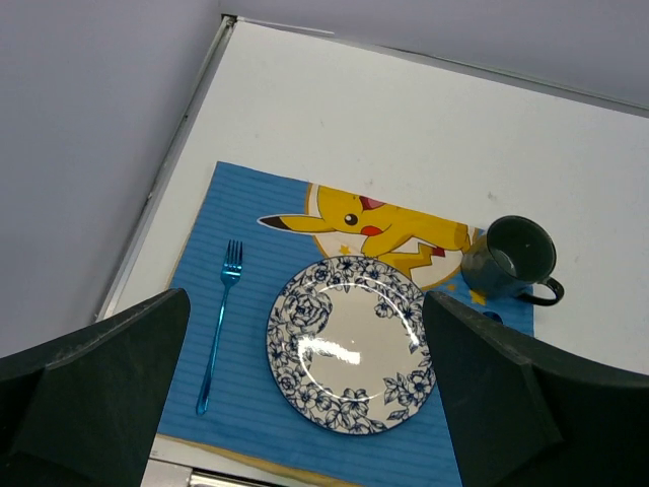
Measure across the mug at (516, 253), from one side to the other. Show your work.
Actual size ≈ 10.0 cm
Edge pixels: (510, 295), (522, 217)
Size in the image = √((522 − 510)² + (295 − 217)²) = 79 px
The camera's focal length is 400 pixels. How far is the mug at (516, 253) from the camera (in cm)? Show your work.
Depth = focal length × actual size ÷ size in the image = 400 × 10.0 ÷ 79 = 50.6 cm
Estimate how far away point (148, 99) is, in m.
0.54
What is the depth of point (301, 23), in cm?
72.3
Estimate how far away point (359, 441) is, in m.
0.45
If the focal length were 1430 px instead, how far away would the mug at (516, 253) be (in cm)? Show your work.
Depth = focal length × actual size ÷ size in the image = 1430 × 10.0 ÷ 79 = 181.0 cm
